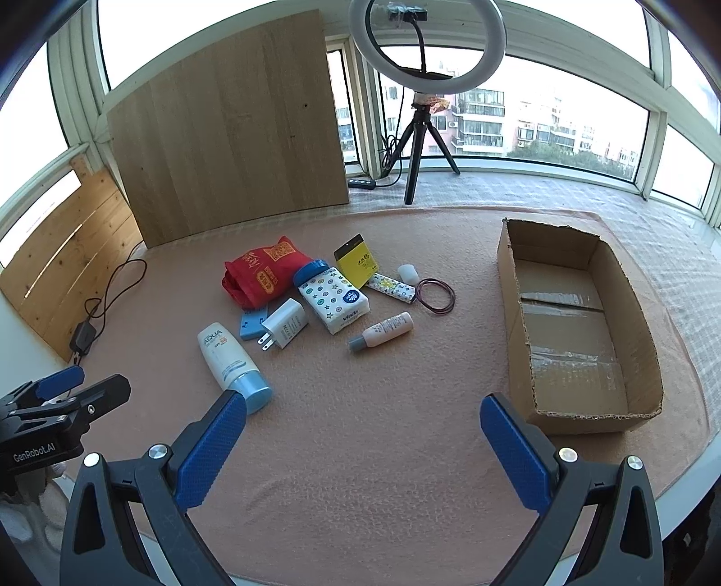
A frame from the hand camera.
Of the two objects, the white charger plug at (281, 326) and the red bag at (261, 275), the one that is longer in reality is the red bag.
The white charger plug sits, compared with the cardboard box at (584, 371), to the left in the photo.
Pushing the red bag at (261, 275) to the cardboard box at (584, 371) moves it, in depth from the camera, closer
